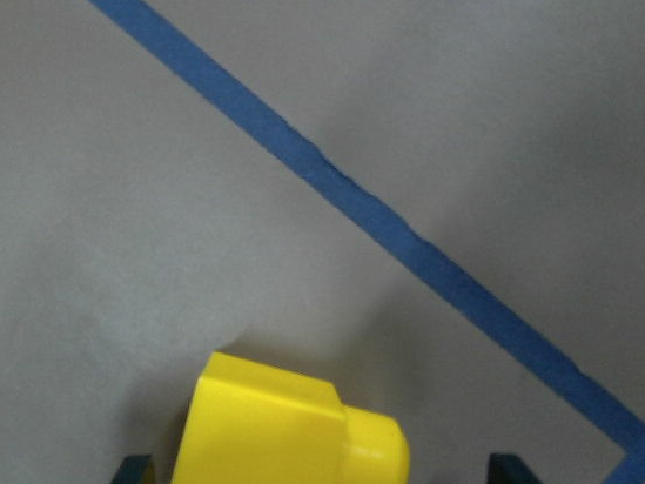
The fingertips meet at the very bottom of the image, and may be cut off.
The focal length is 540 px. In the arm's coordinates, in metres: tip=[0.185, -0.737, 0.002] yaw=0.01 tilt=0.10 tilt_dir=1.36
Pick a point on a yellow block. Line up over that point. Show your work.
Yellow block: at (275, 454)
Where the gripper would land: (325, 463)
Offset right in the picture ≈ -0.014 m
Offset up in the picture ≈ 0.013 m
Picture right, in the arm's axes = (cos(yaw), sin(yaw)) = (cos(0.01), sin(0.01)) = (1.000, 0.010)
Picture up, in the arm's axes = (-sin(yaw), cos(yaw)) = (-0.010, 1.000)
Move = offset right × picture right + offset up × picture up = -0.014 × (1.000, 0.010) + 0.013 × (-0.010, 1.000) = (-0.014, 0.013) m
Goal = tip + move = (0.185, -0.737) + (-0.014, 0.013) = (0.171, -0.724) m
Length of the move = √((-0.014)² + 0.013²) = 0.019 m
Lined up already (within 0.02 m)? 0.019 < 0.02, so yes
